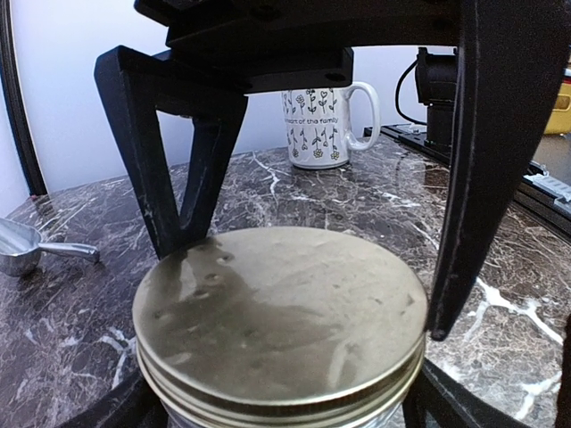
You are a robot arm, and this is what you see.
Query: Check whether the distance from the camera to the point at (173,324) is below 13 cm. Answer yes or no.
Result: yes
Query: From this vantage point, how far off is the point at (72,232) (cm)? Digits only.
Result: 30.5
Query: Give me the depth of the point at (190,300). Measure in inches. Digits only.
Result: 3.1
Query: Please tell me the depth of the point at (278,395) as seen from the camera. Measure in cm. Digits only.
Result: 5.0
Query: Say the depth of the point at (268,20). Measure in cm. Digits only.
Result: 6.4
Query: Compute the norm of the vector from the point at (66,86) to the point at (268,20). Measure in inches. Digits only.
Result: 24.9
